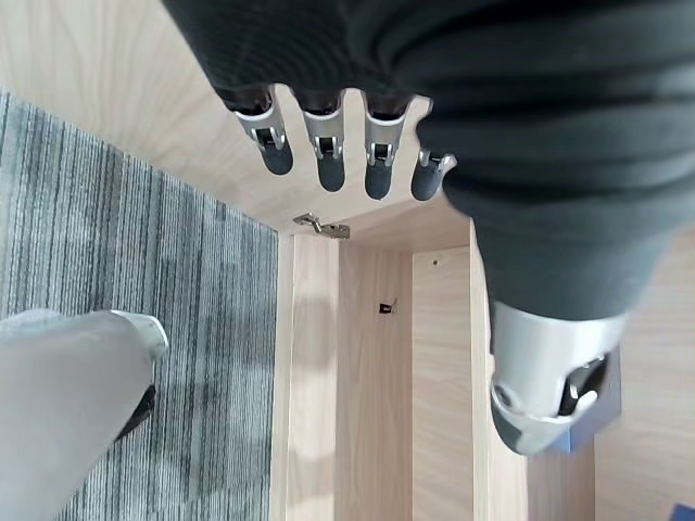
What's the z-distance of the spot at pixel <403, 500> from the camera? Tell me briefly.
=> 81.0 cm, roughly.
What's the distance from my viewpoint to the spot at pixel <201, 236>? Tell me briefly.
=> It's 61.7 cm away.
Which sits closer to the camera, the spot at pixel <379, 132> or the spot at pixel <144, 275>, in this frame? Tell me briefly.
=> The spot at pixel <379, 132> is nearer.
